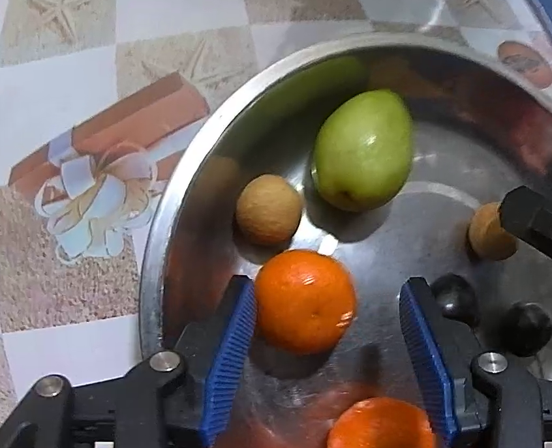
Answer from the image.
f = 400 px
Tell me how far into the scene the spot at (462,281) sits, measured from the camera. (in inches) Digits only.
5.8

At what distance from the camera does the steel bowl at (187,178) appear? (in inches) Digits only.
5.0

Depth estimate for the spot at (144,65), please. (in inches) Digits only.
6.5

